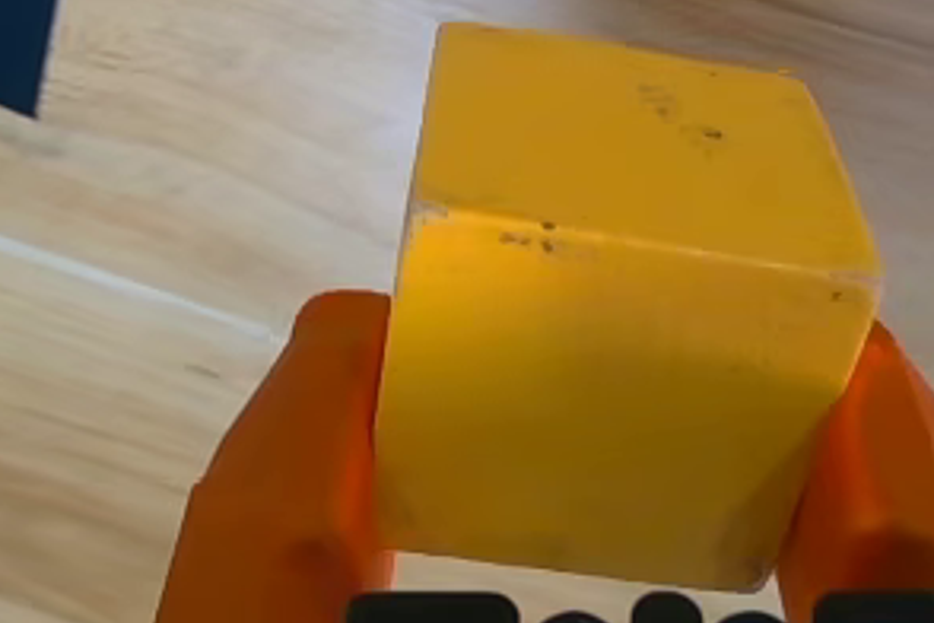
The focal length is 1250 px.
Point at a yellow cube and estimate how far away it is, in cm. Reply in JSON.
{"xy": [633, 306], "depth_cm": 10.8}
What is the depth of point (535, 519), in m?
0.122
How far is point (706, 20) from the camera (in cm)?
22.8
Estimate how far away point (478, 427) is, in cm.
11.5
